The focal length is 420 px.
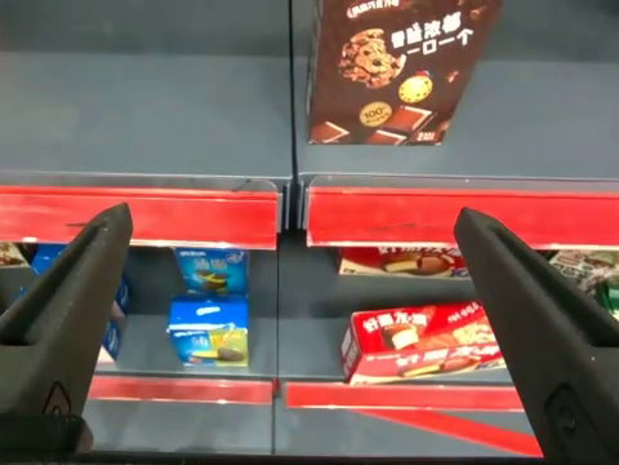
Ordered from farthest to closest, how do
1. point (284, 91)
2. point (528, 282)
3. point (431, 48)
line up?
point (284, 91)
point (431, 48)
point (528, 282)

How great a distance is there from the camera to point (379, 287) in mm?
676

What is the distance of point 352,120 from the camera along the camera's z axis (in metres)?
0.28

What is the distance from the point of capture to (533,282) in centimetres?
9.7

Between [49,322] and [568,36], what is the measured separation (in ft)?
1.48

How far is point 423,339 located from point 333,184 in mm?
324

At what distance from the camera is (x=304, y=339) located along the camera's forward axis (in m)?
0.62

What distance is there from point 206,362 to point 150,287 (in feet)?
0.51

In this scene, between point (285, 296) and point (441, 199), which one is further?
point (285, 296)

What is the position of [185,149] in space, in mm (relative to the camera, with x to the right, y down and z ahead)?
(-86, -57, 280)

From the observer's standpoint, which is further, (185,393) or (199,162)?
(185,393)

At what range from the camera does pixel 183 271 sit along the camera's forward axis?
1.934 feet

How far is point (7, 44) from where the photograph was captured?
33.1 cm

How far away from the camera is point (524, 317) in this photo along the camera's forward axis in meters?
0.10

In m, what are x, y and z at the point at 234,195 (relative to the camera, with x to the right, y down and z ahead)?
(-0.049, -0.024, 0.263)

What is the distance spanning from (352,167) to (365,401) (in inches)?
17.11

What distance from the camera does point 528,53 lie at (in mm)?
366

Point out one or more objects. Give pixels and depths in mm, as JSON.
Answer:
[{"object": "brown cookie box", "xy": [397, 65], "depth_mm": 246}]
